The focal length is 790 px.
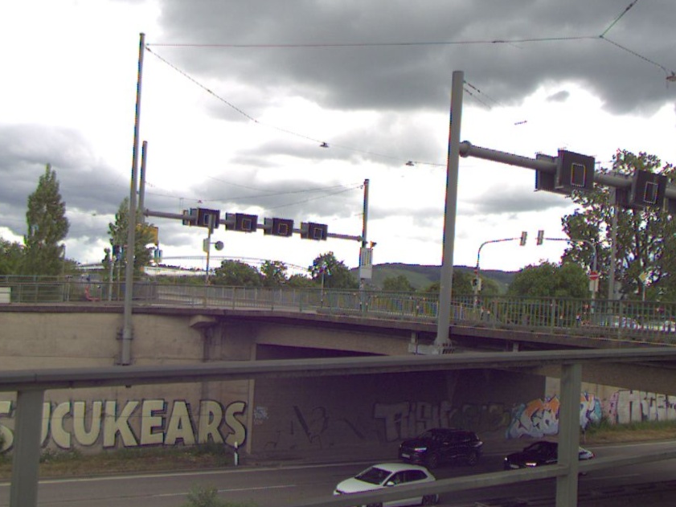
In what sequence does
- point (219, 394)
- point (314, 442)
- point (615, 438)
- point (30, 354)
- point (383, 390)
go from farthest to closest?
point (615, 438)
point (383, 390)
point (314, 442)
point (219, 394)
point (30, 354)

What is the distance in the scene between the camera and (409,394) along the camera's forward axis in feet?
145

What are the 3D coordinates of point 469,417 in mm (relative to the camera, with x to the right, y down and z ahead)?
(7564, 9262, 46946)

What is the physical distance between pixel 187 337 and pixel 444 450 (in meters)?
13.3

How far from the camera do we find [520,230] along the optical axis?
5974 cm

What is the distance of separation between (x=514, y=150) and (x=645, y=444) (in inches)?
1076

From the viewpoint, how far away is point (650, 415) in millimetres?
57616

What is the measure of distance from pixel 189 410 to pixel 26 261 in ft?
46.2

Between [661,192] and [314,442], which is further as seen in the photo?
[314,442]

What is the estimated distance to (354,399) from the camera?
4192cm

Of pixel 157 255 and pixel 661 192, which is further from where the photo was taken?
pixel 157 255

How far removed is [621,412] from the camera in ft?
188

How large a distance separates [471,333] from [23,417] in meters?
18.8

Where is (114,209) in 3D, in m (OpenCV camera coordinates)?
(-13.73, -2.62, 47.56)

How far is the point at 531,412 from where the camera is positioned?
5042 centimetres

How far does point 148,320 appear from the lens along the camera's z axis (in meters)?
35.2

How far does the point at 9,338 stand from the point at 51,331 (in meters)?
1.78

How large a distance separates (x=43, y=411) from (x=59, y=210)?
14.7 m

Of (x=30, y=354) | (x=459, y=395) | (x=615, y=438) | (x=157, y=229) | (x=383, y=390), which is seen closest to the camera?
(x=30, y=354)

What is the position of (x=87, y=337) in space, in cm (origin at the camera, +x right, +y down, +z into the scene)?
(-1097, 351, 3359)

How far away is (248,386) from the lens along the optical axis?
125 feet

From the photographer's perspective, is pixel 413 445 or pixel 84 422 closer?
pixel 84 422

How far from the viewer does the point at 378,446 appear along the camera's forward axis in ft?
133
